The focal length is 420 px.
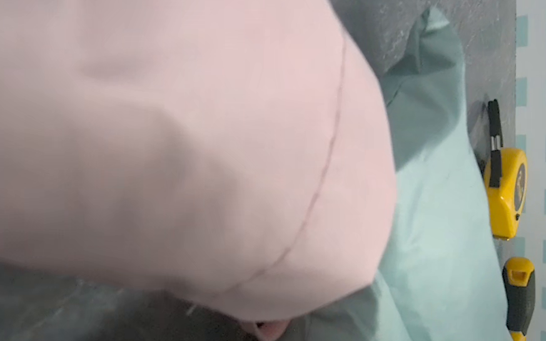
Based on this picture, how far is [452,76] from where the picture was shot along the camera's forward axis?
0.13 m

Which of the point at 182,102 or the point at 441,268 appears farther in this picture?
the point at 441,268

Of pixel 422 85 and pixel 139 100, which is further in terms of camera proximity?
pixel 422 85

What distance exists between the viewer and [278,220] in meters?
0.06

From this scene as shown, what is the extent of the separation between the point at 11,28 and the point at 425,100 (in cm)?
11.3

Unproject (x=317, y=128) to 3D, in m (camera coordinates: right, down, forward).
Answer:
(0.007, -0.006, 0.064)

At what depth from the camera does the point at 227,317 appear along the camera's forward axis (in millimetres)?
109

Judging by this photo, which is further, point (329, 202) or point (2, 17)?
point (329, 202)

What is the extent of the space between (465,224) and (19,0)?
0.13m

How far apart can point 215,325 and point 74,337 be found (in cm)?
3.5

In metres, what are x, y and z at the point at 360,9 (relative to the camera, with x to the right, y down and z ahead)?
(0.034, -0.057, 0.163)

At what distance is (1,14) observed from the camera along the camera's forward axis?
36mm

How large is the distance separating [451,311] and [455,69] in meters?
0.08

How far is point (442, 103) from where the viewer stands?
12.5cm

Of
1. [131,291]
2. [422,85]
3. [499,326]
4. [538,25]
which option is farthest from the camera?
[538,25]

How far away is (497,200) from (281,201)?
0.932ft

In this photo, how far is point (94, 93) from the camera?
0.04 metres

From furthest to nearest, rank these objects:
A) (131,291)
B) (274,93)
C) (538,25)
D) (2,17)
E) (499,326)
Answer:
(538,25) > (499,326) > (131,291) > (274,93) > (2,17)

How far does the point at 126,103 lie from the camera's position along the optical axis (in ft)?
0.14

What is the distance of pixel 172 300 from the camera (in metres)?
0.10

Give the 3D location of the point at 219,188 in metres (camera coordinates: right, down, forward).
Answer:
(-0.006, 0.002, 0.053)

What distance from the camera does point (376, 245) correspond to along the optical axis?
0.08m

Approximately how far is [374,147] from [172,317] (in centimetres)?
5.8
